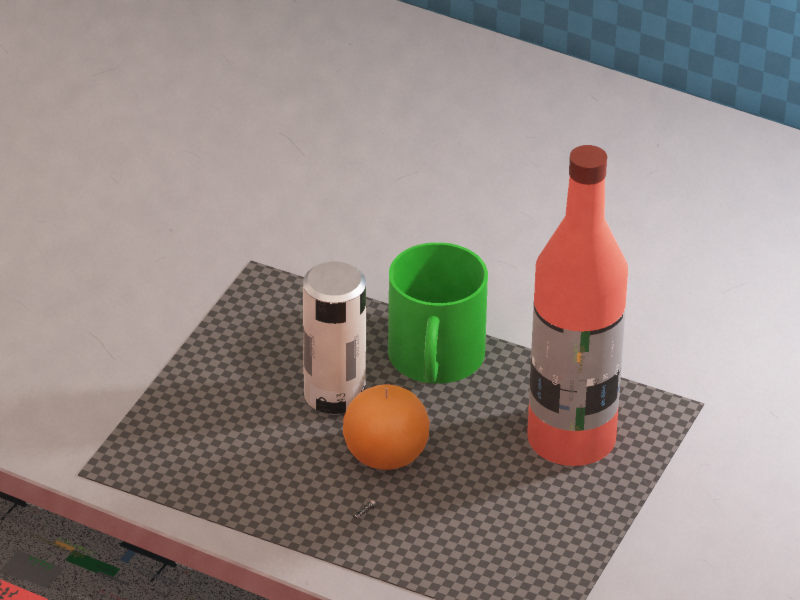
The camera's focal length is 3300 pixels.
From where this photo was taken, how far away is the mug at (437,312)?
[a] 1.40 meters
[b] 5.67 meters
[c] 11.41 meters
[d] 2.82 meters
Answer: d
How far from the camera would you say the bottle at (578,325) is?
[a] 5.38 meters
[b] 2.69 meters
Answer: b
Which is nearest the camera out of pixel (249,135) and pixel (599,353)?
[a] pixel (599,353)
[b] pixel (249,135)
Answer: a
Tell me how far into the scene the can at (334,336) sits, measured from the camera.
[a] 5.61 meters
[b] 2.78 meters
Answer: b
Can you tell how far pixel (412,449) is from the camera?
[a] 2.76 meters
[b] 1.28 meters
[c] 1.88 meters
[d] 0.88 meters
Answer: a
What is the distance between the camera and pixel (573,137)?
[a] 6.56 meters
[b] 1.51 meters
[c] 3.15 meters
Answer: c
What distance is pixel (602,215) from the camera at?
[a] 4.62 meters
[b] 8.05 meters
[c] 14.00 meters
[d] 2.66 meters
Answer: d
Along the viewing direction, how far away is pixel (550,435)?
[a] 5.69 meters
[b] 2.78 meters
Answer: b
